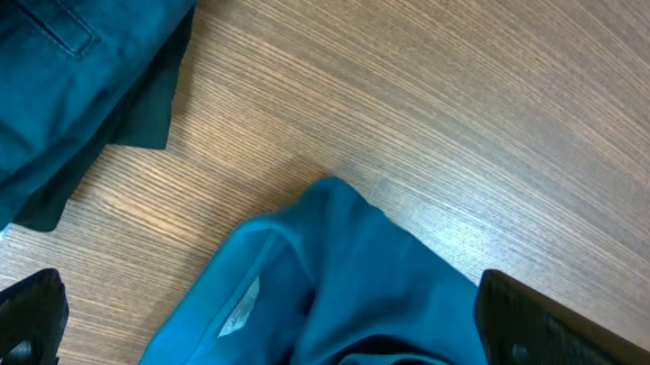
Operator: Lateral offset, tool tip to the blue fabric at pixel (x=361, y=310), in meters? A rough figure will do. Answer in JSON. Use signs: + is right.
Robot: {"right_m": 0.05}
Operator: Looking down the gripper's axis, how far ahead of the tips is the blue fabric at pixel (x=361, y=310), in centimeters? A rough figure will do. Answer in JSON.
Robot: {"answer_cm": 11}
